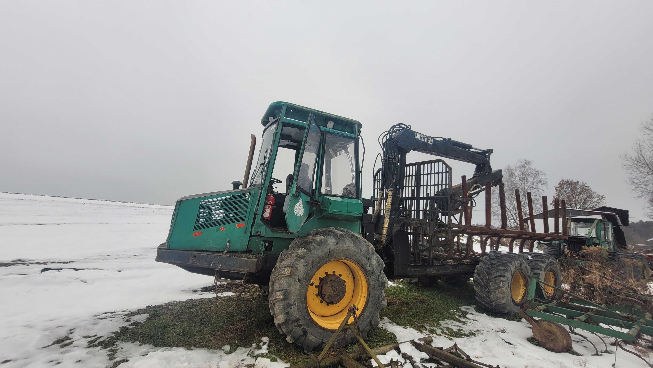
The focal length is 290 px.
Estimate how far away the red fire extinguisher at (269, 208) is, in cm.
373.2
